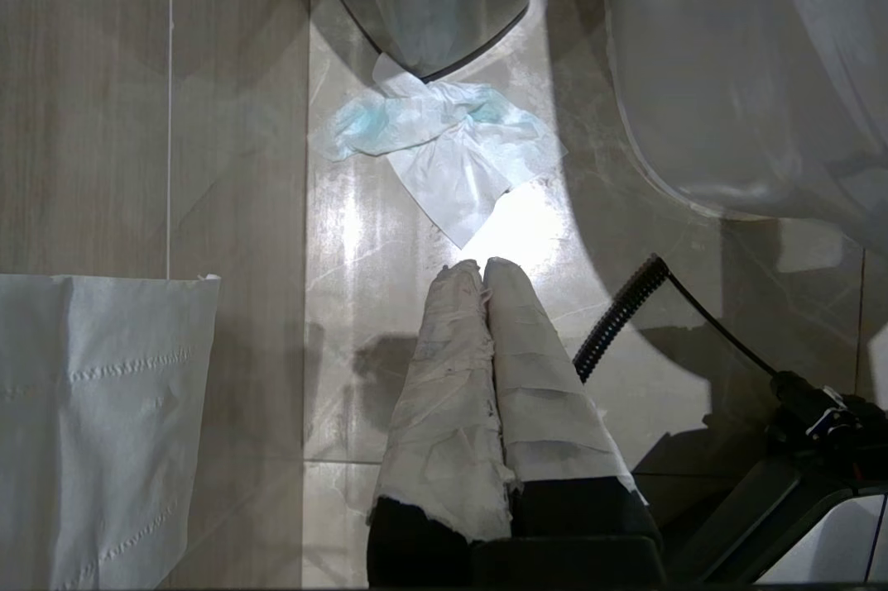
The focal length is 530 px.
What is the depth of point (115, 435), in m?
0.136
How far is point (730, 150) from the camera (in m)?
0.453
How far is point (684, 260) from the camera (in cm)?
59.2
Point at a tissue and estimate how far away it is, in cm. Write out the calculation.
Pixel: (467, 145)
Edges: (407, 189), (477, 84)
Size in pixels = √((477 − 407)² + (189 − 84)²) = 126 px
Real size ≈ 14.0 cm
Distance = focal length × real size / size in pixels = 530 × 14.0 / 126 = 58.9 cm
